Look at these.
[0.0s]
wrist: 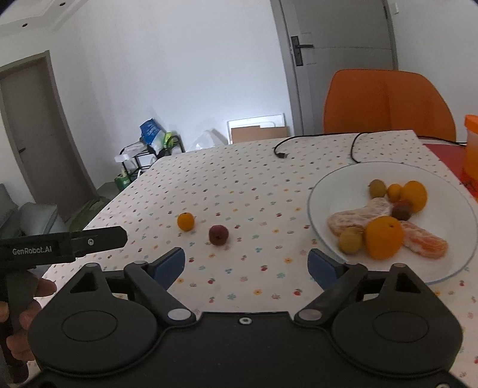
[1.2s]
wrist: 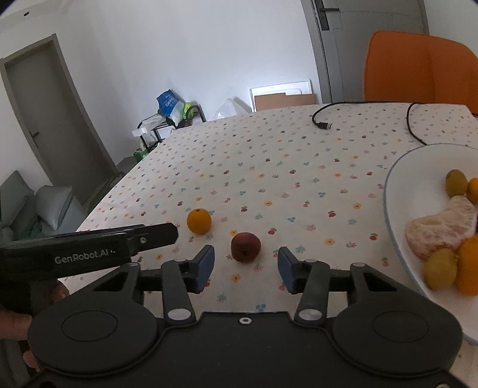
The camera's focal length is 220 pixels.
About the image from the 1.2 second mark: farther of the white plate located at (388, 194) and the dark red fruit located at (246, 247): the dark red fruit
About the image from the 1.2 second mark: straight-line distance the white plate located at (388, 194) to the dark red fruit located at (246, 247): 117 mm
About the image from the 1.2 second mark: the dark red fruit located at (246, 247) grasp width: 24 mm
